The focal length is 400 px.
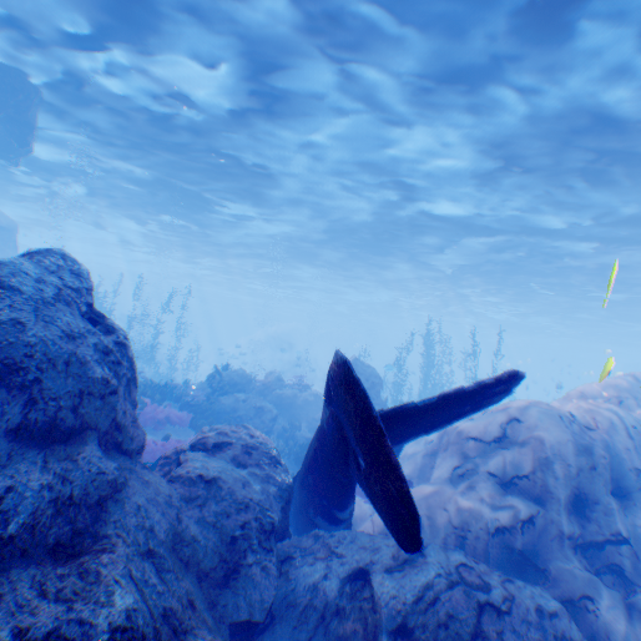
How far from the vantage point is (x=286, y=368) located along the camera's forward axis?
54.0 metres

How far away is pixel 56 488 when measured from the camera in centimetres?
378

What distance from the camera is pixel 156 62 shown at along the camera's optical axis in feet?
41.2

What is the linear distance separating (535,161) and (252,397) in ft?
46.8

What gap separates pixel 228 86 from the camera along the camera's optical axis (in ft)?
43.0

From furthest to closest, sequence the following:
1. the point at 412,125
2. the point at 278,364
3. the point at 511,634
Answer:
the point at 278,364, the point at 412,125, the point at 511,634

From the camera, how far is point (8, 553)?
3.18 m

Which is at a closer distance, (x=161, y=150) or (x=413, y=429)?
(x=413, y=429)

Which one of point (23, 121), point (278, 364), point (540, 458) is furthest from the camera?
point (278, 364)

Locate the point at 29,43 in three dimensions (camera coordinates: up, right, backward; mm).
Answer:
(8988, -9397, -12673)

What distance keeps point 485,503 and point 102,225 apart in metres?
36.3

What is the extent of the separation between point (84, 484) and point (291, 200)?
64.4 feet

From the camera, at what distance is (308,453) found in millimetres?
6586

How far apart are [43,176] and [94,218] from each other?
8.02 metres

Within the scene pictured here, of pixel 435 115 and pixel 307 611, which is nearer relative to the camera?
pixel 307 611

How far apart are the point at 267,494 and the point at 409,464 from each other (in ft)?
20.9

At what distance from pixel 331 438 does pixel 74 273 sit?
444 cm

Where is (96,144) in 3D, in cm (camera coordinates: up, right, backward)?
(855, -1077, -1907)

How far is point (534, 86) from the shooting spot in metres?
10.8

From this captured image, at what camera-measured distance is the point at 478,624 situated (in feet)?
17.2

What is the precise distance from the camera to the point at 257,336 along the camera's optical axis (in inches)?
2252

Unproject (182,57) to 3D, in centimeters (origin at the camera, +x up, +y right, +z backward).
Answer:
(818, -428, -1214)

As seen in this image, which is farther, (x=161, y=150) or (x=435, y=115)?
(x=161, y=150)
